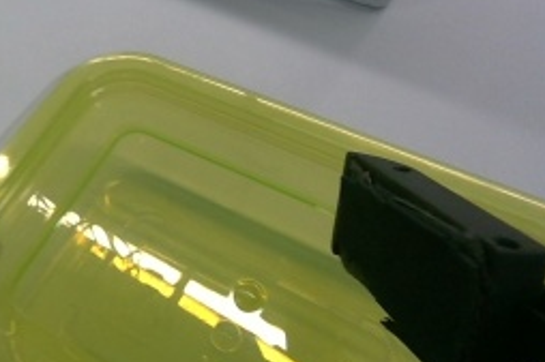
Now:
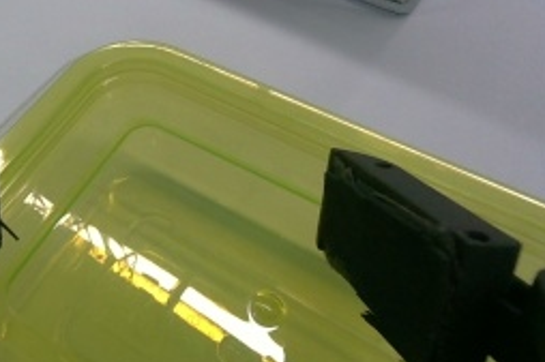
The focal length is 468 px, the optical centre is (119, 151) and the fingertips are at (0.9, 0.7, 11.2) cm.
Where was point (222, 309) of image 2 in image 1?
[218, 298]
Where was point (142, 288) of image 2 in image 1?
[148, 283]
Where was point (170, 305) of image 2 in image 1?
[174, 298]
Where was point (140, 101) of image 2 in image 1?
[128, 109]
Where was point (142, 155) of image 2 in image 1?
[135, 158]
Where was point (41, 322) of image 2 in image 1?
[47, 318]
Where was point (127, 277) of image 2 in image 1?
[134, 274]
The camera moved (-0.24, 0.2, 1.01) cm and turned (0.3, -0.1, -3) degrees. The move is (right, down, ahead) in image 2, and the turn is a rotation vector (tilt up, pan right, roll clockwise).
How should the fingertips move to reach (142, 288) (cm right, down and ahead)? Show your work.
Match in image 1: (148, 283)
Lens distortion: small
With the camera's turn undone = (148, 283) rotated by (-0.3, 0.1, 3) degrees = (142, 287)
Shift in y = 287 - 288 = -1 px, too small to triangulate
Depth by eye ~ 15.4 cm
Right of the camera = (x - centre x) * depth / focal length = (142 - 119) * 15.4 / 468 = 0.8 cm
Down from the camera = (y - centre y) * depth / focal length = (288 - 151) * 15.4 / 468 = 4.5 cm
From the fingertips = (right, down, depth) - fingertips = (0.8, 4.5, 15.4) - (0.9, 0.7, 11.2) = (-0.1, 3.8, 4.2) cm
Between the fingers? no
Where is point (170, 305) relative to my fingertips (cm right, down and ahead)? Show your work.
Match in image 1: (174, 298)
Lens distortion: small
With the camera's turn undone = (174, 298) rotated by (-0.3, 0.1, 3) degrees = (167, 303)
Shift in x = 167 - 170 = -3 px, too small to triangulate
Depth by eye ~ 15.1 cm
Right of the camera = (x - centre x) * depth / focal length = (170 - 119) * 15.1 / 468 = 1.6 cm
Down from the camera = (y - centre y) * depth / focal length = (305 - 151) * 15.1 / 468 = 5.0 cm
From the fingertips = (right, down, depth) - fingertips = (1.6, 5.0, 15.1) - (0.9, 0.7, 11.2) = (0.7, 4.3, 3.9) cm
Between the fingers? no
